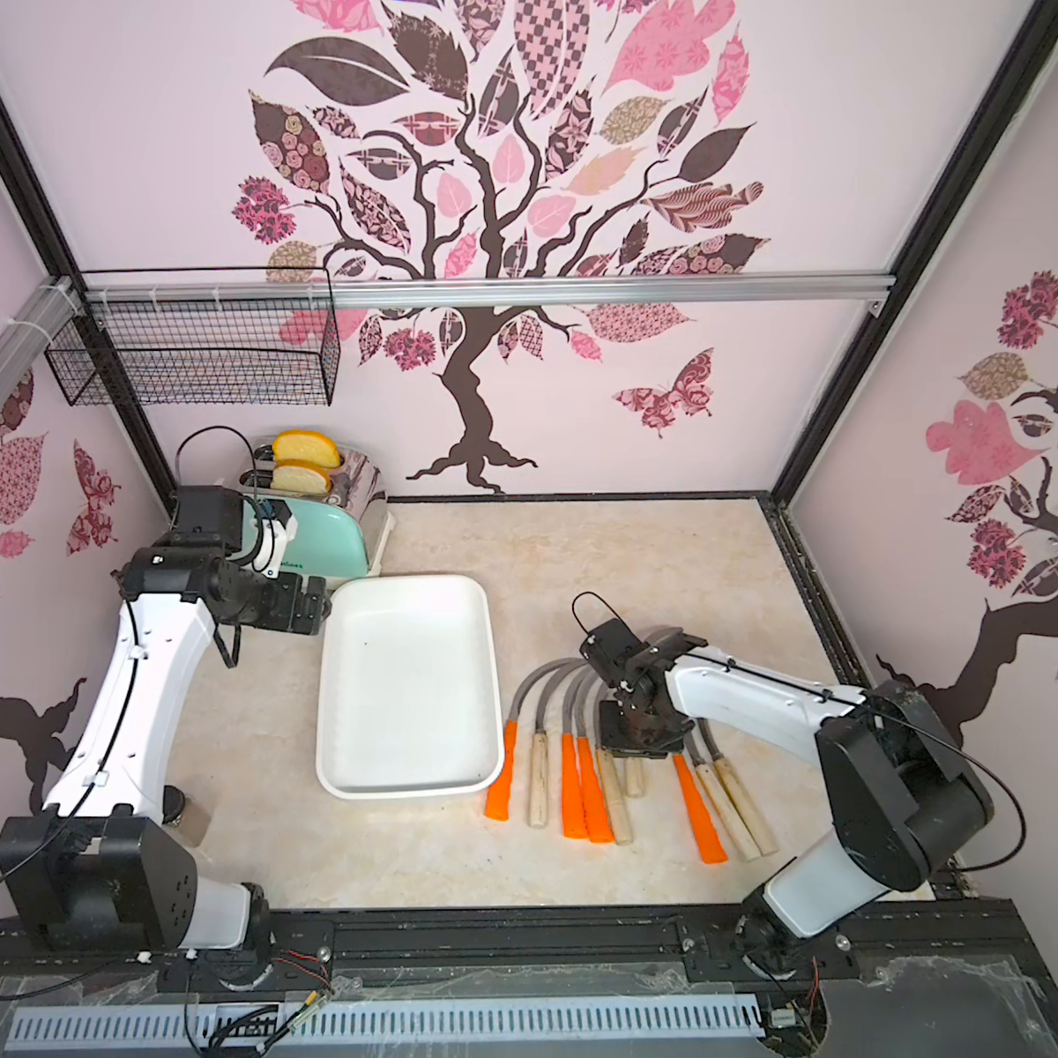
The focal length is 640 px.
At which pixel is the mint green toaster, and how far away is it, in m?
(330, 540), 1.003 m
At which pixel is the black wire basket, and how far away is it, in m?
(168, 365), 1.078 m
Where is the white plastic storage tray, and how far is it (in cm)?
(409, 707), 94.1 cm
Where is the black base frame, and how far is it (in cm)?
(939, 972), 73.9 cm
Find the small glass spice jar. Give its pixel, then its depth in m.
(178, 812), 0.774 m
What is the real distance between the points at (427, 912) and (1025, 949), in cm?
71.4
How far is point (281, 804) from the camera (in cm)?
88.8
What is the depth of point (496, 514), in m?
1.225
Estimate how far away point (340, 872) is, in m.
0.820
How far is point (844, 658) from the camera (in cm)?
106.2
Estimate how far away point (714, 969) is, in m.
0.739
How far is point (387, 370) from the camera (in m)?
1.072
